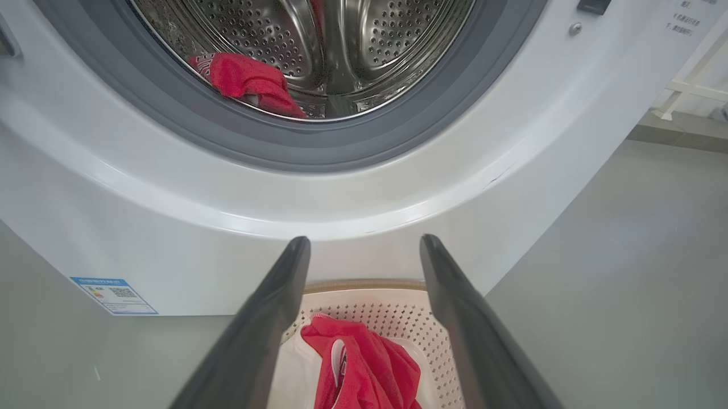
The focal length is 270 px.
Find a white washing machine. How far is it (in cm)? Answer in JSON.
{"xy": [165, 182], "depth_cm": 24.5}
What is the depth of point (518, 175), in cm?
25.9
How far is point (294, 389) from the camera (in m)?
0.340
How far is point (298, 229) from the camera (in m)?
0.298
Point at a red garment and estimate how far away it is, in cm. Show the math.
Location: (241, 75)
Opposite edges: (245, 95), (257, 60)
Apparent size = sqrt((257 - 245)^2 + (95 - 60)^2) = 37 px
Real size ≈ 3.6 cm
Depth = focal length * real size / apparent size = 270 * 3.6 / 37 = 26.3 cm
